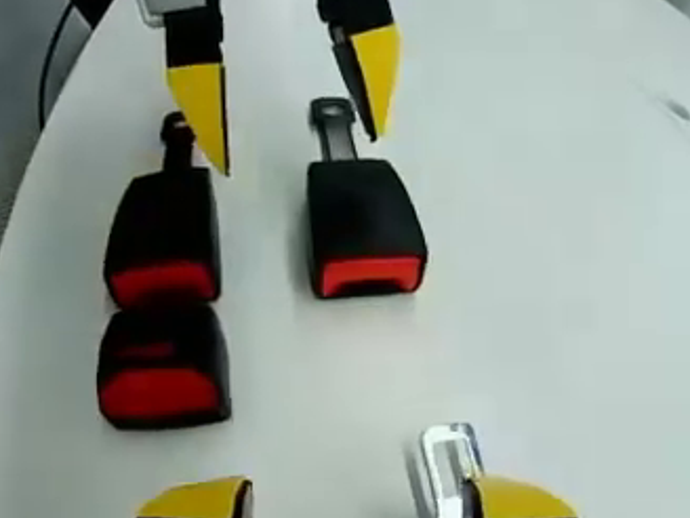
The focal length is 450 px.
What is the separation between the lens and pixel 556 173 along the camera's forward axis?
0.29 m

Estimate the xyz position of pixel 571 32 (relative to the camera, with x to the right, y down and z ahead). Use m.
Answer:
(0.269, -0.276, 0.436)

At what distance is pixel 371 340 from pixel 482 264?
0.08m

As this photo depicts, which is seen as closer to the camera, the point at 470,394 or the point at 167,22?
the point at 167,22

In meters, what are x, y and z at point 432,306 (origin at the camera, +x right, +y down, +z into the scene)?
(0.041, 0.022, 0.207)

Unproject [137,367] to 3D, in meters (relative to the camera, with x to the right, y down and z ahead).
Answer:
(-0.074, 0.037, 0.143)

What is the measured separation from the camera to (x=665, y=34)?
1.796 feet

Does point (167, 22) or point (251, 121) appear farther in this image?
point (251, 121)

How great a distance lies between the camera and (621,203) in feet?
0.92

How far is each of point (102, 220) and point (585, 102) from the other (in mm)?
402

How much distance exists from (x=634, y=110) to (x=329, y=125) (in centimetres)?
32.5

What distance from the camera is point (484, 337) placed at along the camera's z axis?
199 millimetres

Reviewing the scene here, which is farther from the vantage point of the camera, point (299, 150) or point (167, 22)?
point (299, 150)

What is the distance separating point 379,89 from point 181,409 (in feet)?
0.50

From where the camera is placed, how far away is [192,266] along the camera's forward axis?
17.4 centimetres

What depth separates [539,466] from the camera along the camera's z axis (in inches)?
6.36

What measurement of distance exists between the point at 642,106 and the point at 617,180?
6.48 inches

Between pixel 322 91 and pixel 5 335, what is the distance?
26.2 centimetres

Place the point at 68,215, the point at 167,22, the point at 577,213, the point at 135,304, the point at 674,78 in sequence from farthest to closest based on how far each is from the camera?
1. the point at 674,78
2. the point at 577,213
3. the point at 68,215
4. the point at 135,304
5. the point at 167,22

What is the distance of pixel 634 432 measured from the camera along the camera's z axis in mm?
173

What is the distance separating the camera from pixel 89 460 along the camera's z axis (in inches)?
5.69

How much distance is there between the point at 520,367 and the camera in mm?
191

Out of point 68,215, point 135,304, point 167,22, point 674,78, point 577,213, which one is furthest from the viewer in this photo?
point 674,78
